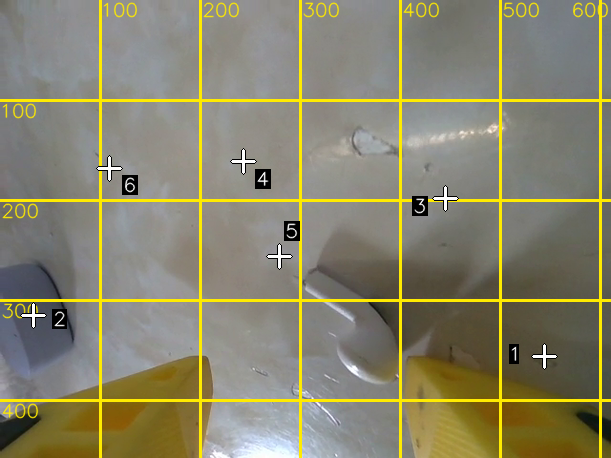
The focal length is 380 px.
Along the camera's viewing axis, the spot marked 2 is 18.9 cm out.
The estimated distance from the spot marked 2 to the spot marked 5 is 15.7 cm.
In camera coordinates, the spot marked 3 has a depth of 7.9 cm.
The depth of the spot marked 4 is 10.6 cm.
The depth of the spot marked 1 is 7.6 cm.
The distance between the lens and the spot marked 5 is 10.8 cm.
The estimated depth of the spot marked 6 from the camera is 14.4 cm.
